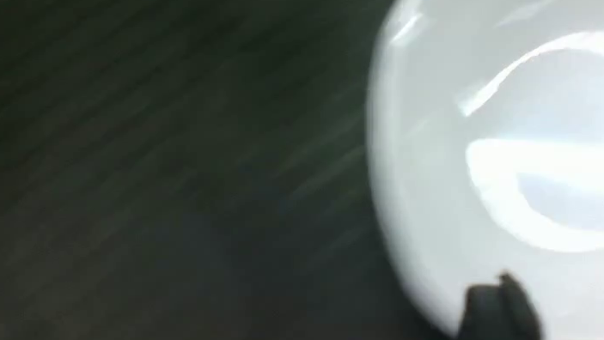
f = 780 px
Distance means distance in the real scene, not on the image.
distance the spot at pixel column 47, row 227 and the spot at pixel column 567, row 151
Answer in a sentence.
A straight line from the spot at pixel column 47, row 227 to the spot at pixel column 567, row 151 would be 17.8 cm long.
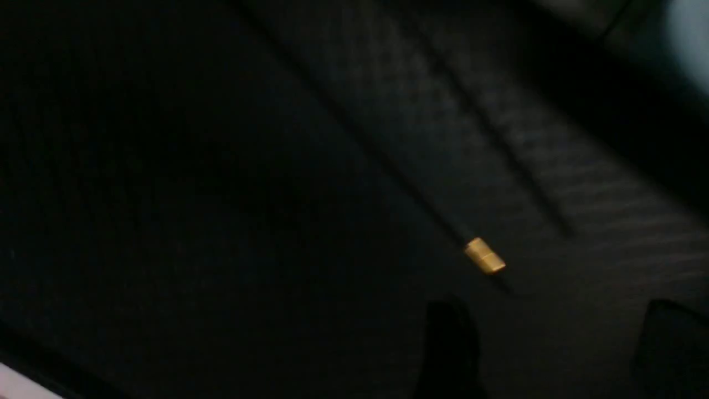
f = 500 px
distance the spot at pixel column 56, row 350 and the spot at pixel column 524, row 271
Answer in a sentence.
A straight line from the spot at pixel column 56, row 350 to the spot at pixel column 524, row 271 would be 24.6 cm long.
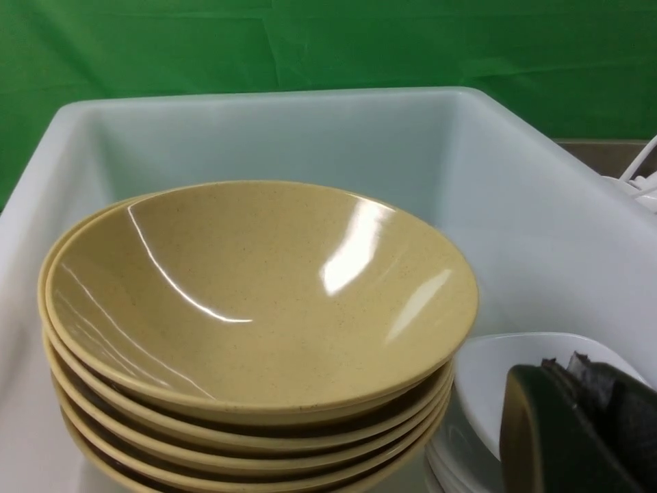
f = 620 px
distance the spot at pixel column 606, row 254 and the spot at pixel column 267, row 57
Answer in a sentence.
A straight line from the spot at pixel column 606, row 254 to the spot at pixel column 267, row 57 would be 35.4 cm long.
